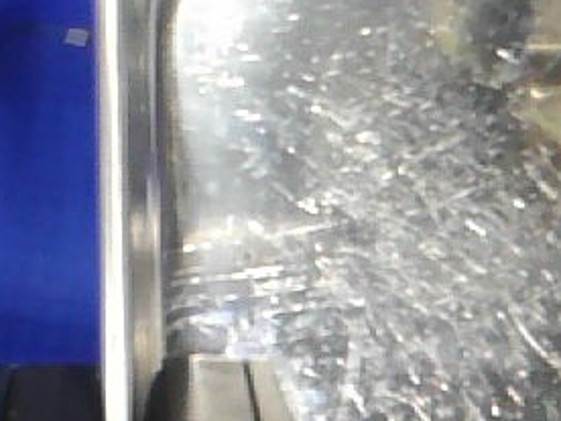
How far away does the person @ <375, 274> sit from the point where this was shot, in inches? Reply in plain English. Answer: I don't see the person anywhere in the frame.
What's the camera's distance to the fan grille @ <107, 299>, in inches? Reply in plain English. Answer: The camera can't see the fan grille from here.
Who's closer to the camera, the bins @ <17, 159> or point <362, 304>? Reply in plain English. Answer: Point <362, 304> is closer to the camera.
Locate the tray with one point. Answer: <460, 202>
